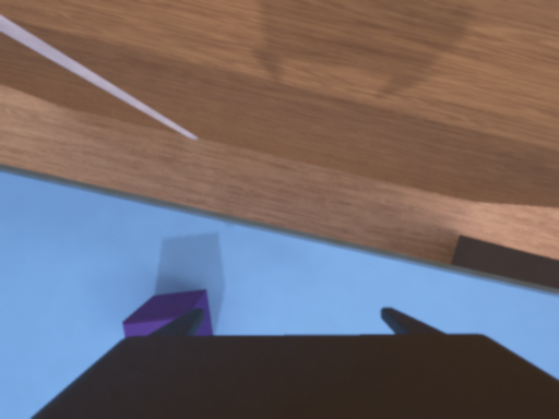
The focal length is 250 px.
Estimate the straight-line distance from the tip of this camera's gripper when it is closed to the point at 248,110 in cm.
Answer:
40.3

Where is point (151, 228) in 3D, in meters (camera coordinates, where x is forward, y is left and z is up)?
(0.181, 0.093, -0.014)

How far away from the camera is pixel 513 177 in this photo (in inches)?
19.73

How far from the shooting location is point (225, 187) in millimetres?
1045

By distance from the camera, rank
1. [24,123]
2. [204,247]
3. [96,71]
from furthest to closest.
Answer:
[24,123], [96,71], [204,247]

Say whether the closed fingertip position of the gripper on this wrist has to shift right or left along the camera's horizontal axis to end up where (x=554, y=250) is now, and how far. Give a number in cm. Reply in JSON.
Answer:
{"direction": "right", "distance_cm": 116.7}

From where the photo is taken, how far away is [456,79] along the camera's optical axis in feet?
0.709

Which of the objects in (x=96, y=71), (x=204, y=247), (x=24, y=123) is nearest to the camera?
(x=204, y=247)

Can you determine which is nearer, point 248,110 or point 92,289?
point 92,289

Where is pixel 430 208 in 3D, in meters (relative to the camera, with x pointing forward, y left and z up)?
(1.055, -0.637, 0.002)

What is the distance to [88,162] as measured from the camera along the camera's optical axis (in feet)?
3.395

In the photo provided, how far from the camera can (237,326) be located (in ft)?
0.617

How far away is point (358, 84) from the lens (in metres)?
0.266

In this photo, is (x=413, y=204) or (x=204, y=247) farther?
(x=413, y=204)

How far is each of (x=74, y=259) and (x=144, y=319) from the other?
84 millimetres

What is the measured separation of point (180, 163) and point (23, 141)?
25.48 inches

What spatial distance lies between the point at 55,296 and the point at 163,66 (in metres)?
0.300

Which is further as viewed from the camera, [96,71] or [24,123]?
[24,123]

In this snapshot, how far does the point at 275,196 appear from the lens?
1049 mm

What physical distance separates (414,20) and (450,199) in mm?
1093

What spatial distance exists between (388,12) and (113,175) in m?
1.162

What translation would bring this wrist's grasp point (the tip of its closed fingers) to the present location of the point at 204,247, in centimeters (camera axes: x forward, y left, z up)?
(3.9, 6.2, 3.2)

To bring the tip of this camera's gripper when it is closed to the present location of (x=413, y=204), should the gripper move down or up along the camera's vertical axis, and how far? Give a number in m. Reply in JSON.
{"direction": "up", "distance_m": 0.080}

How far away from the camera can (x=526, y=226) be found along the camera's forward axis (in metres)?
1.063

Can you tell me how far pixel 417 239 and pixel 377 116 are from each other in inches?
35.11

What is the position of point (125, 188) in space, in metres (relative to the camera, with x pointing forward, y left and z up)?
(1.044, 0.644, 0.089)

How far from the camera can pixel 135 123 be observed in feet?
3.354
